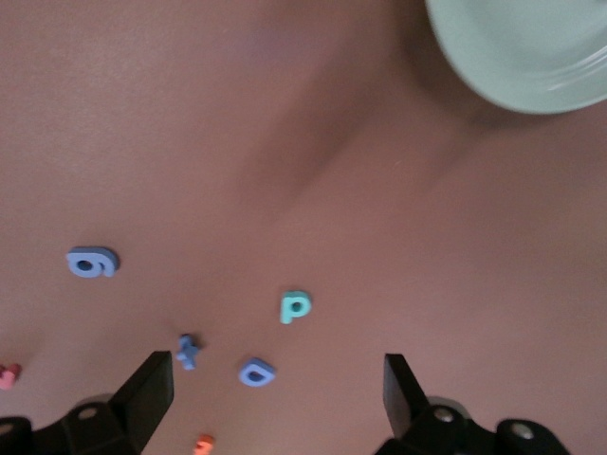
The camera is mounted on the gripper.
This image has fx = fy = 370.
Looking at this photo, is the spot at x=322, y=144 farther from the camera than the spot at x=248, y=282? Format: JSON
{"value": false}

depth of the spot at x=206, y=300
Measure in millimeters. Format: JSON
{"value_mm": 322}

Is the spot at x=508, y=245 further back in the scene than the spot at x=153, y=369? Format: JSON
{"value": true}

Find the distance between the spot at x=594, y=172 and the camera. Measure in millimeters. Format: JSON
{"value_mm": 298}

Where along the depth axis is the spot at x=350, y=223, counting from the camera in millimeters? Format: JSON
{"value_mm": 298}

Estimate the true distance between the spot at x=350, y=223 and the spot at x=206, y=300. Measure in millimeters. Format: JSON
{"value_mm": 142}

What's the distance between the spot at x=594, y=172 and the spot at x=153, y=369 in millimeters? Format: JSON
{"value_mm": 349}

